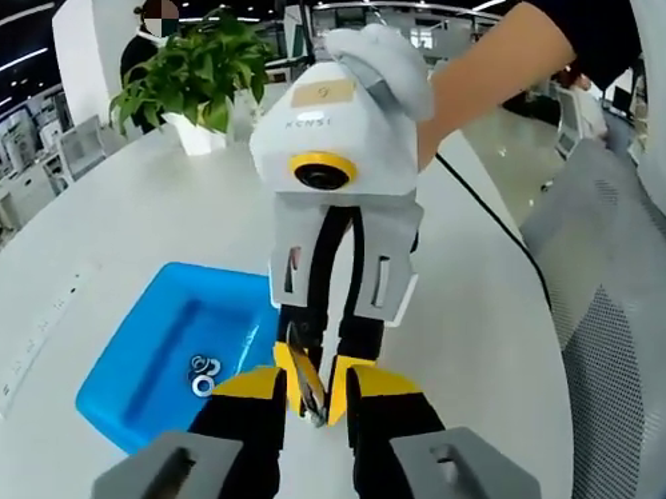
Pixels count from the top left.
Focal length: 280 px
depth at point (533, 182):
2215 millimeters
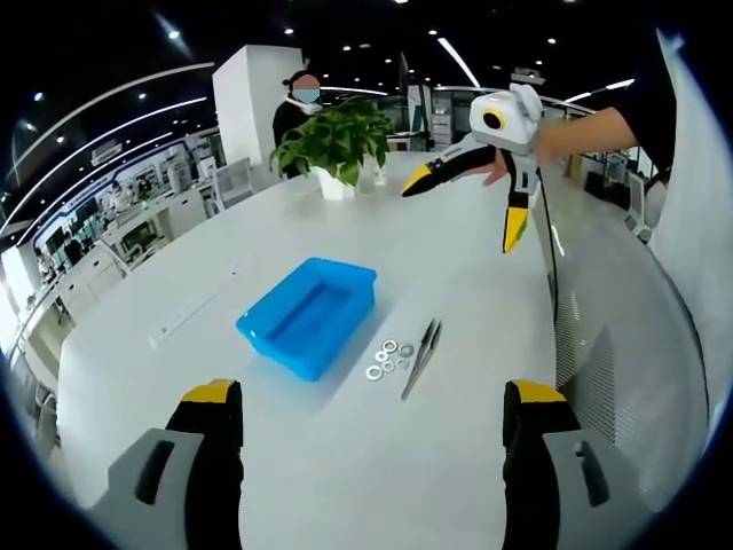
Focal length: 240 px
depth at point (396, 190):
810 millimeters
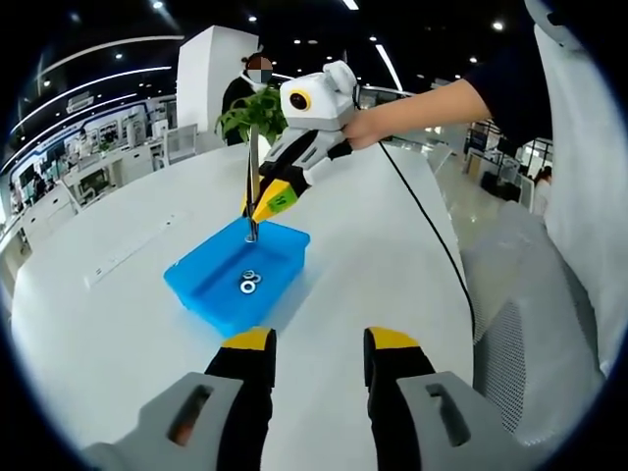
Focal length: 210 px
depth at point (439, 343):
198 millimeters
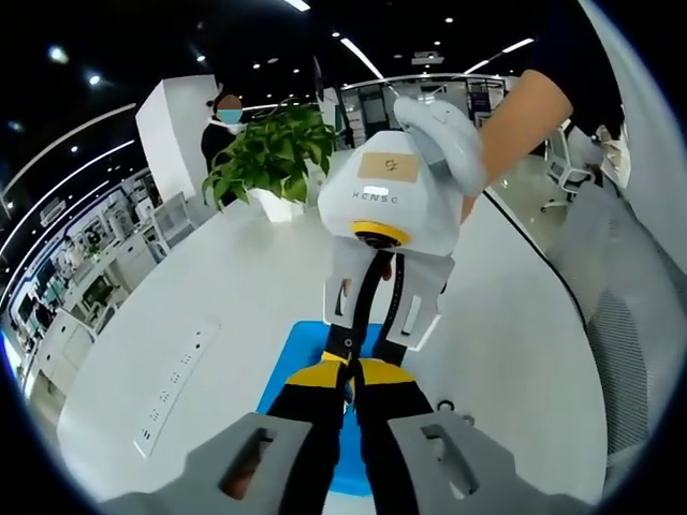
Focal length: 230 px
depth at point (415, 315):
138 millimeters
